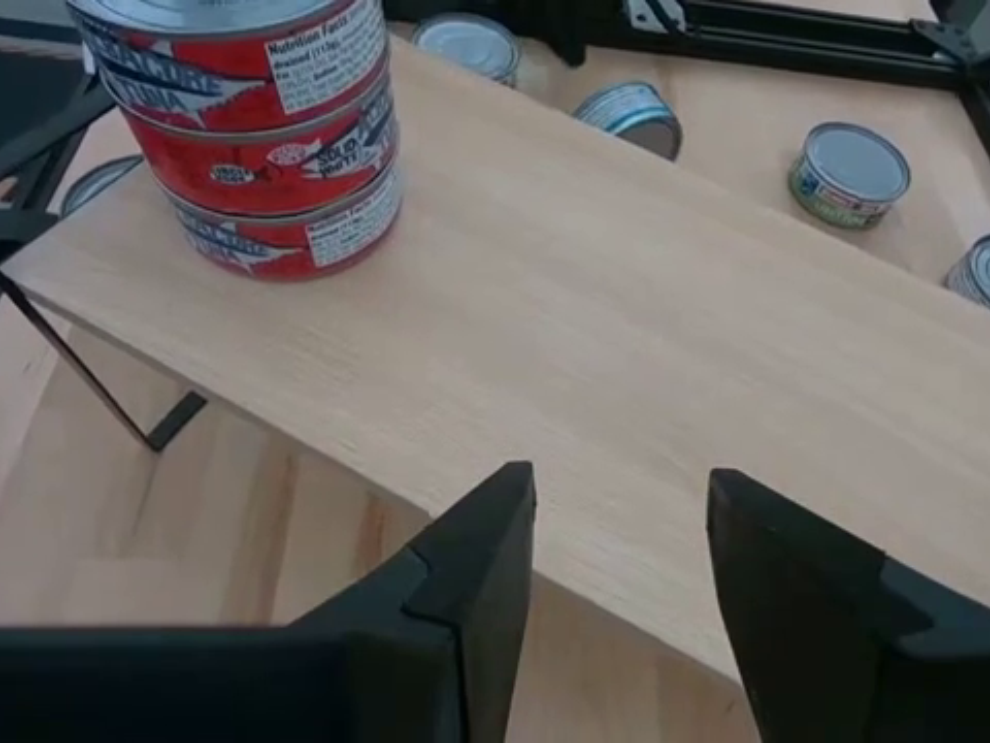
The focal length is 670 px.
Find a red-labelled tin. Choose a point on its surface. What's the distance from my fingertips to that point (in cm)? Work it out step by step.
Where the fingertips would meet: pixel (630, 489), depth ~ 10.9 cm
Red-labelled tin: pixel (269, 174), depth ~ 19.9 cm
Ahead = object depth - fingertip depth = 19.9 - 10.9 = 9.0 cm
Right of the fingertips ~ -10.0 cm
Down from the fingertips ~ -7.9 cm
Straight-line distance = sqrt(ahead**2 + right**2 + down**2) = sqrt(9.0**2 + (-10.0)**2 + (-7.9)**2) = 15.6 cm
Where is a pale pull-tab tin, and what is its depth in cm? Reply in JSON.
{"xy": [463, 38], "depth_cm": 50.9}
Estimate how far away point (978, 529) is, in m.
0.228
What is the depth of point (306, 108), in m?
0.187
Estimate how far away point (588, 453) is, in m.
0.222
